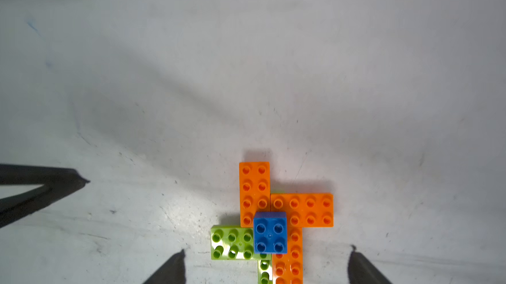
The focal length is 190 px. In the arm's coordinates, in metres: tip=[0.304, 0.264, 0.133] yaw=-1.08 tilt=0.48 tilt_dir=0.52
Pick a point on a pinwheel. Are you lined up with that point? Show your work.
Pinwheel: pixel (278, 238)
Where the gripper would land: (273, 214)
Offset right in the image ≈ 0.005 m
Offset up in the image ≈ -0.020 m
Image right, in the arm's axes = (cos(yaw), sin(yaw)) = (cos(-1.08), sin(-1.08)) = (0.471, -0.882)
Image up, in the arm's axes = (-sin(yaw), cos(yaw)) = (0.882, 0.471)
Move = offset right · image right + offset up · image up = 0.005 · (0.471, -0.882) + (-0.020) · (0.882, 0.471) = (-0.015, -0.014) m
Goal = tip + move = (0.304, 0.264) + (-0.015, -0.014) = (0.289, 0.250) m
Distance to move = √((-0.015)² + (-0.014)²) = 0.021 m
Lined up (within 0.02 m)? 0.021 ≥ 0.02, so no
